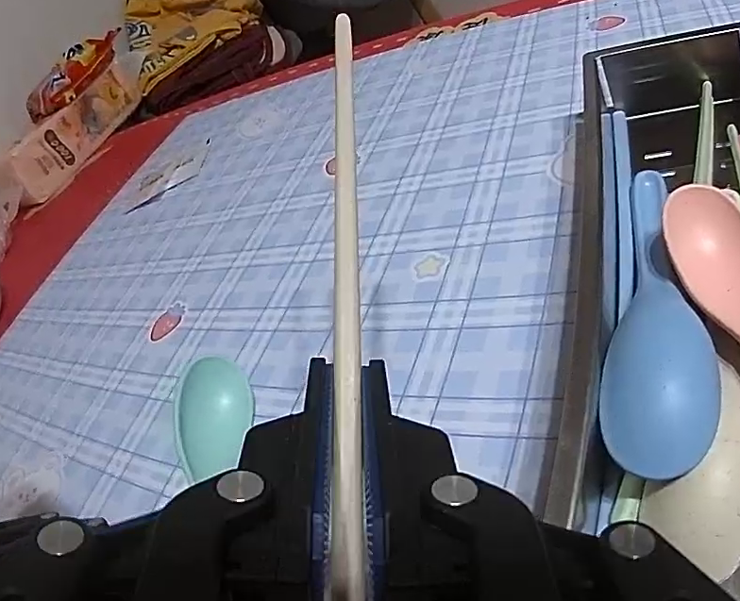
| the blue spoon at pixel (652, 390) depth estimate | 144 millimetres. |
| extra camera distance point (640, 257) compared to point (573, 537) | 125 millimetres. |
| the cream spoon at pixel (714, 503) depth estimate | 130 millimetres. |
| point (561, 351) camera distance | 211 millimetres. |
| camera range gap point (112, 320) over point (720, 505) | 258 millimetres. |
| point (167, 287) depth value | 384 millimetres. |
